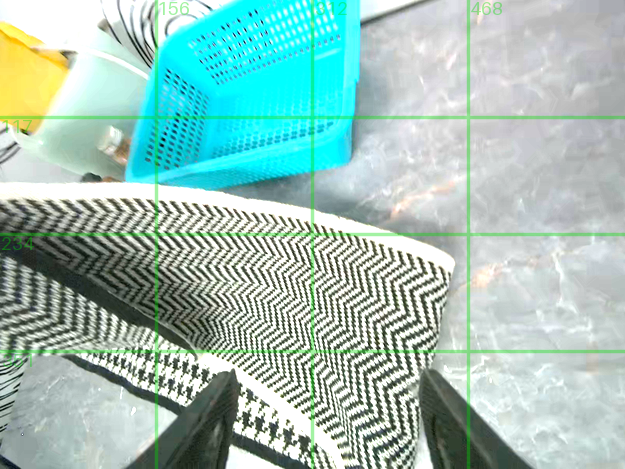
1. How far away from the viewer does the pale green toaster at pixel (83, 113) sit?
Close to 45.8 cm.
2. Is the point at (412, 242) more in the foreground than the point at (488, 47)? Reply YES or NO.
YES
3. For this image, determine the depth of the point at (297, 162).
Roughly 34.1 cm.
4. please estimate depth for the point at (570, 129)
About 25.2 cm from the camera.
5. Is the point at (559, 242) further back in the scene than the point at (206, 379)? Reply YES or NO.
NO
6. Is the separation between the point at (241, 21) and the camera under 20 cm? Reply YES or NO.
NO
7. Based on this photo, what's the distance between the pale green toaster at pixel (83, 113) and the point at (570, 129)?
That's roughly 68.0 cm.
